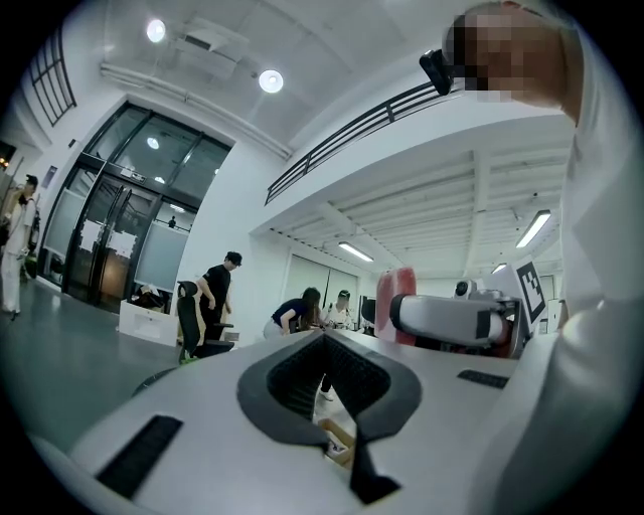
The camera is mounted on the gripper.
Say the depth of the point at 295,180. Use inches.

105.2

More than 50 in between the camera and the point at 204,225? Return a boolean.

True

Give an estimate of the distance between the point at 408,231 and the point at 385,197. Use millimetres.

1110

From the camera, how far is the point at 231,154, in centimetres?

305.0

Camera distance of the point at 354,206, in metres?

2.212

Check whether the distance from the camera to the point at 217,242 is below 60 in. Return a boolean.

False

